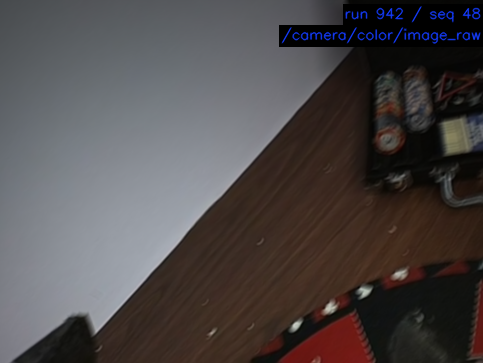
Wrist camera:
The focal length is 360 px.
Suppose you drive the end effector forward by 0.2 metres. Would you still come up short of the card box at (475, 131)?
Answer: Yes.
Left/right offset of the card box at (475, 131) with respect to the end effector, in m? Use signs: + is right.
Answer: 0.285
